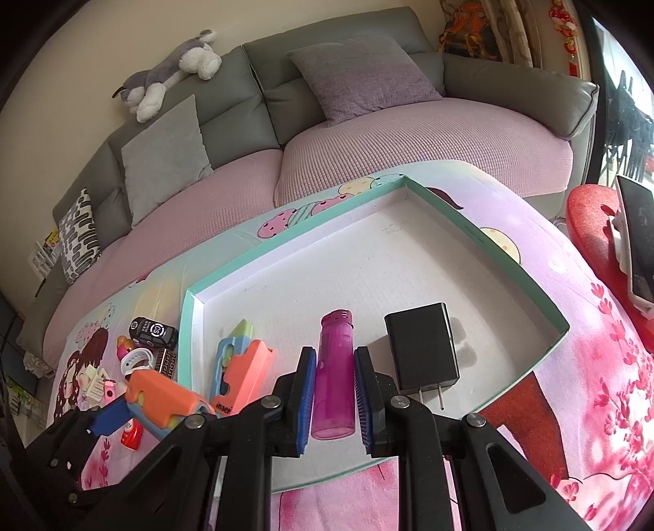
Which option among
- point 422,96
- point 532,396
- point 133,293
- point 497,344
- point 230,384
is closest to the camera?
point 532,396

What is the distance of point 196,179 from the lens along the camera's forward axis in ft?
2.33

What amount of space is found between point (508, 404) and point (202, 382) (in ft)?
0.85

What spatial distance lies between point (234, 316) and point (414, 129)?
1.665 ft

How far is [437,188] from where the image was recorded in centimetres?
28.5

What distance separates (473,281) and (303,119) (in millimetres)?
844

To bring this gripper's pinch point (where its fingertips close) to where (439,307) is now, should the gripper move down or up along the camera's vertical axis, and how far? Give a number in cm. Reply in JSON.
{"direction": "up", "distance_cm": 2.5}

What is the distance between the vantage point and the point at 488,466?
0.04m

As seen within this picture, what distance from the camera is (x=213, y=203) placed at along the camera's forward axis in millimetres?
518

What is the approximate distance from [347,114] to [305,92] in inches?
9.15

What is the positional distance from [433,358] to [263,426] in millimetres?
106

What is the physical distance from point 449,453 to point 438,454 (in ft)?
0.05

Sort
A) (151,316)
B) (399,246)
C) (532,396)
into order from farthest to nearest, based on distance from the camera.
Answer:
1. (151,316)
2. (399,246)
3. (532,396)

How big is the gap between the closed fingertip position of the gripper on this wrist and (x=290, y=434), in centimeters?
6.4

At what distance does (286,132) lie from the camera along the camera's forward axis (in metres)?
0.79

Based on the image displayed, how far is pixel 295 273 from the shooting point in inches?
10.24

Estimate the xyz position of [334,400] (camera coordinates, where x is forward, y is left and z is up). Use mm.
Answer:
(100, -1, -47)

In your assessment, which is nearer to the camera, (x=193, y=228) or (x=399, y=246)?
(x=399, y=246)

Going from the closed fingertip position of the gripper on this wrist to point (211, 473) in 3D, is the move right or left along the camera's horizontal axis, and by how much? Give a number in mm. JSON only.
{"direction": "left", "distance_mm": 36}

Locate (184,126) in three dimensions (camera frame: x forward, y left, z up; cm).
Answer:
(65.7, 53.9, 59.5)

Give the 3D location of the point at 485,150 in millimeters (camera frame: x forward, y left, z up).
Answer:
(381, -310, 279)

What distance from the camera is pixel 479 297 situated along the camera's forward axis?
17.5 centimetres

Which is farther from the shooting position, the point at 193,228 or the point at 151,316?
the point at 193,228

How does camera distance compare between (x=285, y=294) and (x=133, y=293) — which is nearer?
(x=285, y=294)

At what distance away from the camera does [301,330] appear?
215mm

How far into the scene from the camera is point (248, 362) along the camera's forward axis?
185 mm

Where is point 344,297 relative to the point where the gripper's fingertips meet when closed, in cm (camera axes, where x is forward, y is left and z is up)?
(9.1, -1.0, 2.9)
